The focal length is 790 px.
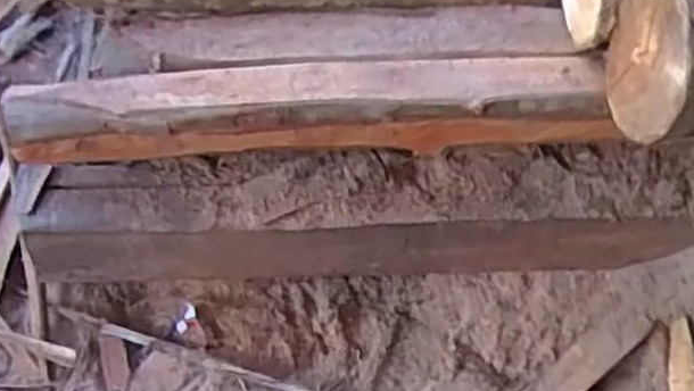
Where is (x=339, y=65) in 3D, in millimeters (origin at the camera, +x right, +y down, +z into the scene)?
(-12, -208, 1267)

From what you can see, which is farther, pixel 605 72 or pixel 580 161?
pixel 580 161

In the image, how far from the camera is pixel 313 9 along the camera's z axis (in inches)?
53.38

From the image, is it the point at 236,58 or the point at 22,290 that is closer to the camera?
the point at 236,58

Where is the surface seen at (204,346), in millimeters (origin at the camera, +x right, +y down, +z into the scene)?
(-259, 274, 1446)

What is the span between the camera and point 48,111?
4.130ft

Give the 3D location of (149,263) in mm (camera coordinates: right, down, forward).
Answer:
(-343, 118, 1384)

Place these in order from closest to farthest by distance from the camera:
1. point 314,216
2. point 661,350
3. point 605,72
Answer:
point 605,72 < point 314,216 < point 661,350

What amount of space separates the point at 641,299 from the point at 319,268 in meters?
0.603

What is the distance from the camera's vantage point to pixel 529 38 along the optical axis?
4.295 ft

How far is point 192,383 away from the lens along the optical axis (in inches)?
56.10

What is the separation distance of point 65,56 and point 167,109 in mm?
394

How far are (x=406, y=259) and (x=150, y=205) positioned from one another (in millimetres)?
458

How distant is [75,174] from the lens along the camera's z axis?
1.388 metres

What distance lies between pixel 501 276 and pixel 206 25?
695 millimetres

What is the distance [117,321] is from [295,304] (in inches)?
12.90

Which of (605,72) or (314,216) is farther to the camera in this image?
(314,216)

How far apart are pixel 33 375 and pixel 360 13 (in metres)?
0.860

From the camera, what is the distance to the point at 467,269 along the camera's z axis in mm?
1452

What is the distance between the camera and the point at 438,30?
1313 mm

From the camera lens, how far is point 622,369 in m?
1.456

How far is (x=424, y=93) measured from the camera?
1.240 metres

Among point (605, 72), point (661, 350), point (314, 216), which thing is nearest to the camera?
point (605, 72)
